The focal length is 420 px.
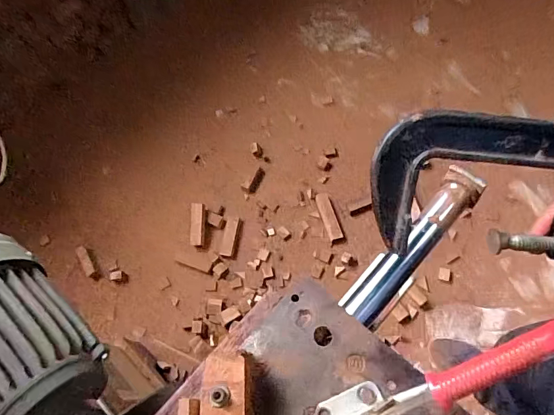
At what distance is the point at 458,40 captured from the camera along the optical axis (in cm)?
171.3

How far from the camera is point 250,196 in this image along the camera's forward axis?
4.717ft

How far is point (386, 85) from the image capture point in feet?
5.352

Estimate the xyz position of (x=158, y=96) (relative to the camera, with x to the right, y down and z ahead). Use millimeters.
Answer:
(-489, -459, 1747)

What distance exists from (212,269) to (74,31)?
106.2 centimetres

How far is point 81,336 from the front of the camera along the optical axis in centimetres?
50.1

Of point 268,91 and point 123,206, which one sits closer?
point 123,206

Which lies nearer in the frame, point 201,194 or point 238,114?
point 201,194

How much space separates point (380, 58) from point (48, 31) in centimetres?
124.7

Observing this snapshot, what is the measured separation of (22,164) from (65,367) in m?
1.203

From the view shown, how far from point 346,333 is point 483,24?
180.1 cm

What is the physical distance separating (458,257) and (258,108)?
2.893ft

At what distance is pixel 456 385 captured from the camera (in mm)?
275

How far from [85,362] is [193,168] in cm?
105.4

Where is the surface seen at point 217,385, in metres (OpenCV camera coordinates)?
(-0.052, 0.157, 0.365)

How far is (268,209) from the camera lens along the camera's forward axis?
1.415m

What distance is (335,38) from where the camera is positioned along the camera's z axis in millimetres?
1765

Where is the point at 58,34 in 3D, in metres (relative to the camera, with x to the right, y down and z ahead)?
(-0.802, -0.635, 1.557)

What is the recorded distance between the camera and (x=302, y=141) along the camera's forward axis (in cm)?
152.4

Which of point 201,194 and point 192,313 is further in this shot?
point 201,194

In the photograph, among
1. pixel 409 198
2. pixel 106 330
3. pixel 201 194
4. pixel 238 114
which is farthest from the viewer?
pixel 238 114

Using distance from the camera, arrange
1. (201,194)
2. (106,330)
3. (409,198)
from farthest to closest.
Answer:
(201,194)
(106,330)
(409,198)

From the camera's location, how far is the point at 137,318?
4.234 ft
